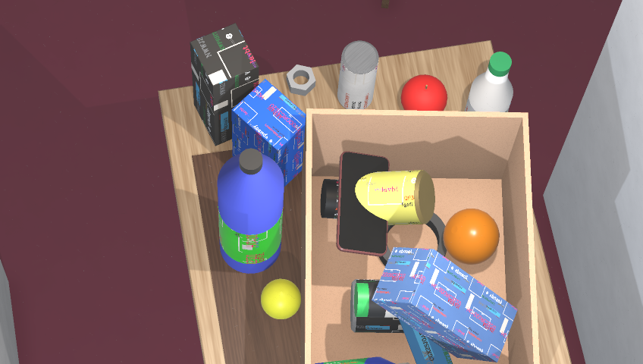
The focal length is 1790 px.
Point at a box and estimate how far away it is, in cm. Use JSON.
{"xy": [444, 303], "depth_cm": 228.2}
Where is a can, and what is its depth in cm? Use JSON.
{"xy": [398, 196], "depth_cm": 241.4}
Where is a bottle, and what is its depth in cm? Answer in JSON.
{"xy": [250, 211], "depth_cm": 232.7}
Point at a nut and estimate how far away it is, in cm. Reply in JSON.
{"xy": [303, 73], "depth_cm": 265.9}
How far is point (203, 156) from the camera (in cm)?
261.1
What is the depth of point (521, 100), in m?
3.484
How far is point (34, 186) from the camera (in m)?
3.375
